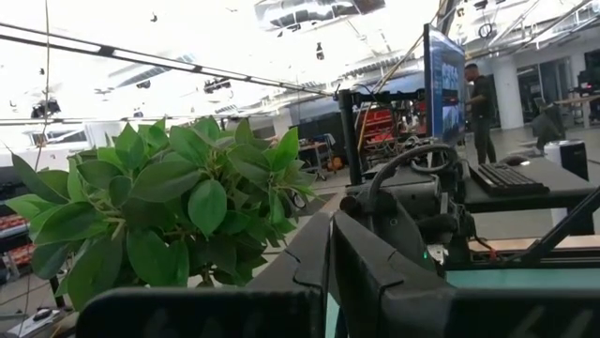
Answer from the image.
Compute the depth of the surface at <416, 95> in camera coordinates.
[A] 1.3 m
[B] 1.9 m
A

Please determine how far apart the surface at <129, 199> and the surface at <580, 31> are.
[A] 3.3 m
[B] 1.8 m
[C] 6.0 m
C

which one is more distant the surface at <202, 282> or the surface at <564, 55>
[A] the surface at <564, 55>
[B] the surface at <202, 282>
A

For the surface at <129, 199> and the surface at <580, 31>, whose distance to the camera is larger?
[A] the surface at <129, 199>
[B] the surface at <580, 31>
B

What is the distance between the camera and the surface at <516, 122>?
[A] 4.5 m
[B] 8.0 m
A

